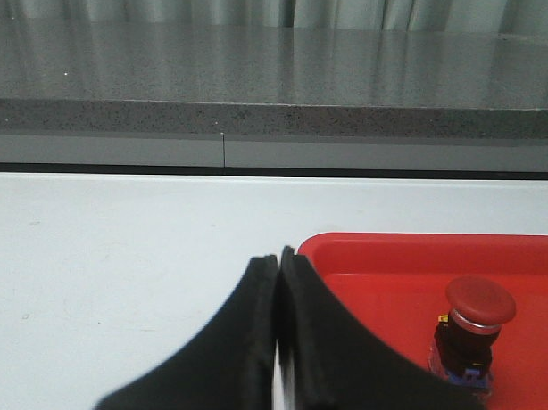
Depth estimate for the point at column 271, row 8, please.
about 1.05 meters

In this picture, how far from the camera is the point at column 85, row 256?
about 0.41 meters

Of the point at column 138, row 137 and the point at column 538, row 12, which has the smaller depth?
the point at column 138, row 137

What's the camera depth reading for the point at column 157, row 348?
about 0.32 meters

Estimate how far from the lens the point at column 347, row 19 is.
about 1.07 meters

